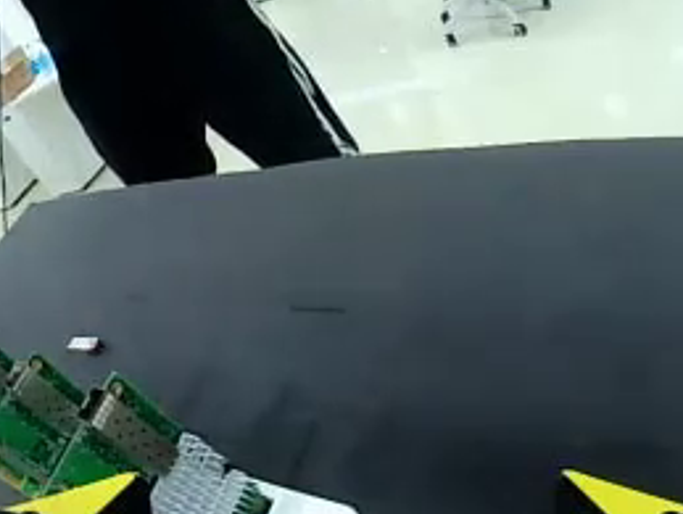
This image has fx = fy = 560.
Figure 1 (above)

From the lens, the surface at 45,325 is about 0.57 m away.
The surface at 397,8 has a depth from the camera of 3.09 m.
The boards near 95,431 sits 0.19 m from the camera.
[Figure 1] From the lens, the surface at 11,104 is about 2.74 m away.
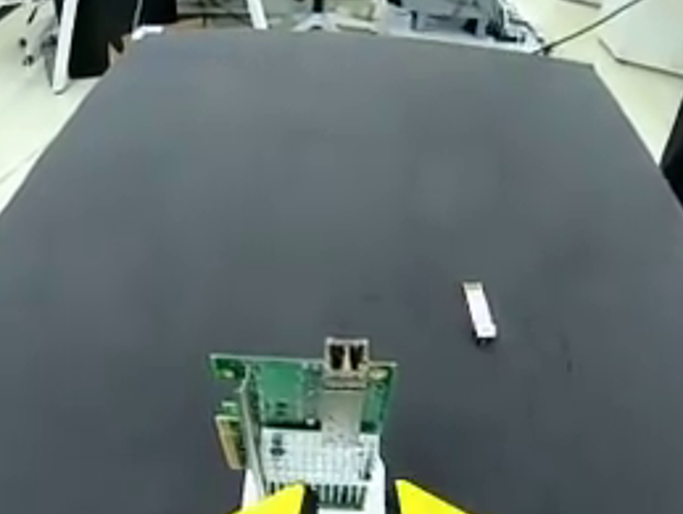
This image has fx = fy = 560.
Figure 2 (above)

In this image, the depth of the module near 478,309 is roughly 0.39 m.
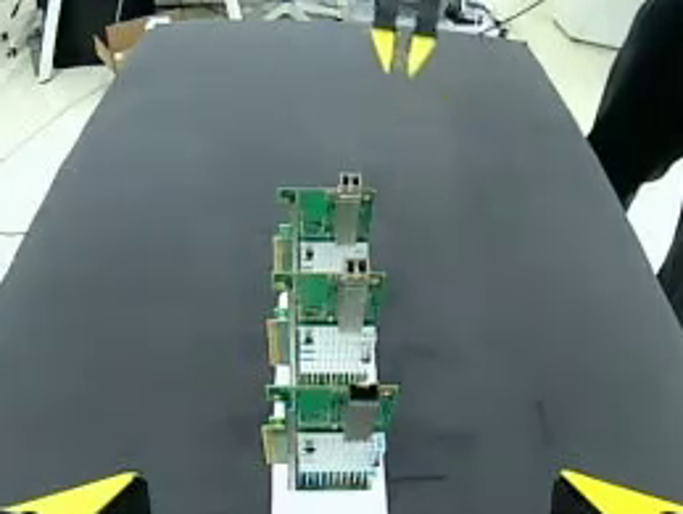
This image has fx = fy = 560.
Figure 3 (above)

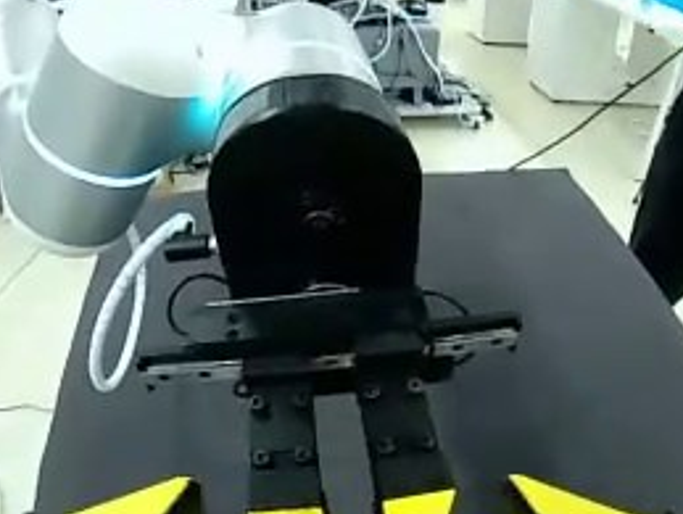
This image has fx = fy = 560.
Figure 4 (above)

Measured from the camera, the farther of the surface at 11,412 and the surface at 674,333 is the surface at 11,412.
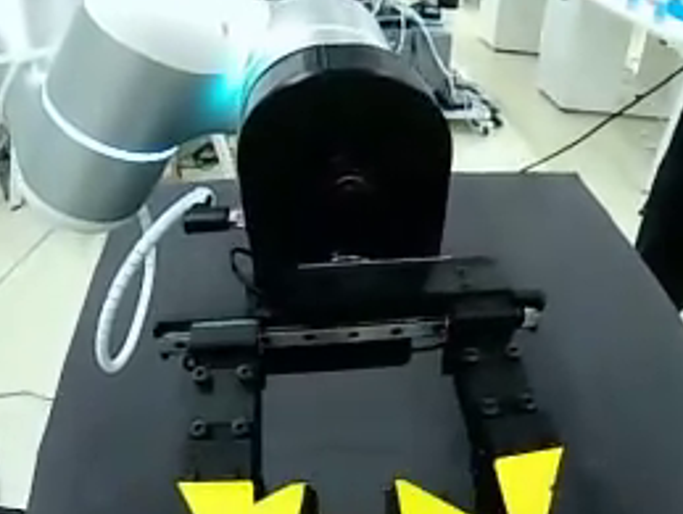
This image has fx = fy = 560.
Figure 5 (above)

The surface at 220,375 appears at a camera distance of 0.16 m.
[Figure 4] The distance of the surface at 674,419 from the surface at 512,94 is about 2.94 m.
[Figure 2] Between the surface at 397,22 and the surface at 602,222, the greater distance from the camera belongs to the surface at 397,22.
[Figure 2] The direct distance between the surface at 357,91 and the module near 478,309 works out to 0.34 m.
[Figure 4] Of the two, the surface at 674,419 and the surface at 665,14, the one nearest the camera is the surface at 674,419.
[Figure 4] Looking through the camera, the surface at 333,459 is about 0.45 m away.
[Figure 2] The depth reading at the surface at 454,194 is 0.50 m.
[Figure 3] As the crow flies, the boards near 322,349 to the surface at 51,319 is 0.27 m.
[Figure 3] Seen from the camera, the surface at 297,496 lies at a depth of 0.36 m.
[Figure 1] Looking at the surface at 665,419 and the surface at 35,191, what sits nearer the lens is the surface at 665,419.
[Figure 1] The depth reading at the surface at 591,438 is 0.25 m.
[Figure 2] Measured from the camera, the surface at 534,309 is 0.40 m away.
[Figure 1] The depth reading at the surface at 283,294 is 0.43 m.
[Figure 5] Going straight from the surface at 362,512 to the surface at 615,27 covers 3.17 m.
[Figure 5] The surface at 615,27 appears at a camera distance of 2.71 m.
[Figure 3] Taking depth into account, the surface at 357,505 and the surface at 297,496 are 0.04 m apart.
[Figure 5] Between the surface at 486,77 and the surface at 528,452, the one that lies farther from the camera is the surface at 486,77.
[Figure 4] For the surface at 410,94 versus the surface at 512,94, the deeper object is the surface at 512,94.
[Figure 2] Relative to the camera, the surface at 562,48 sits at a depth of 2.80 m.
